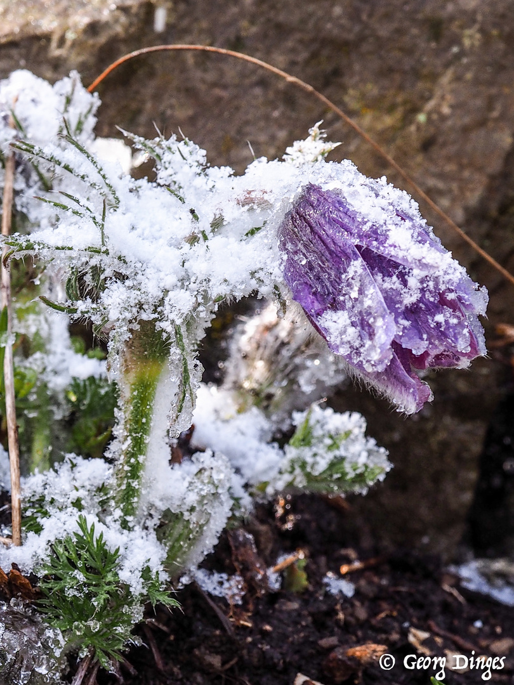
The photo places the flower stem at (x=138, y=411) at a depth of 0.161 m.
